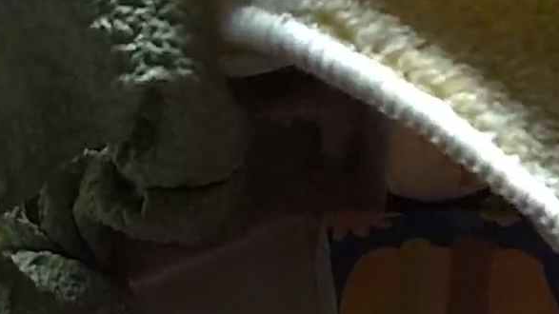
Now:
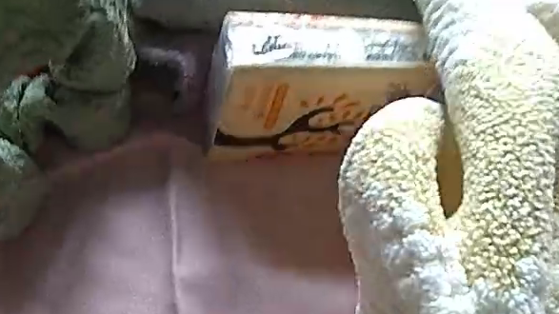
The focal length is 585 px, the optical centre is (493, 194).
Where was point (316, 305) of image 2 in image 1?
out of view
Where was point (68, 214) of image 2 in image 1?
out of view
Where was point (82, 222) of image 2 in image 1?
out of view
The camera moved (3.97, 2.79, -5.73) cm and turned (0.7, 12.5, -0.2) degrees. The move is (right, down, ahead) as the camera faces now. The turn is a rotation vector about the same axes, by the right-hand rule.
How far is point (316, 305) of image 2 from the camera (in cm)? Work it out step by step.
Match in image 1: out of view, so can't triangulate
Estimated depth ~ 18.2 cm
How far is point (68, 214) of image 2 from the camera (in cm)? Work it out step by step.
Match in image 1: out of view, so can't triangulate
Estimated depth ~ 14.9 cm
